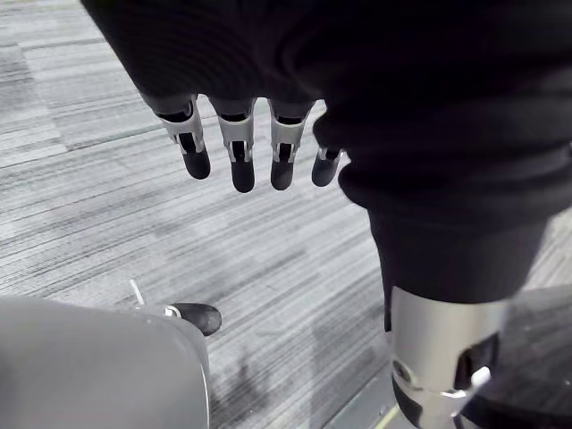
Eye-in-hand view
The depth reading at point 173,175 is 623 mm.
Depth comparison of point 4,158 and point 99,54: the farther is point 99,54.
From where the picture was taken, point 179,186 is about 619 mm away.
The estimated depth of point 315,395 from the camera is 564 mm.
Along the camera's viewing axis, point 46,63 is 607 mm out.
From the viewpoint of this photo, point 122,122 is 622 mm away.
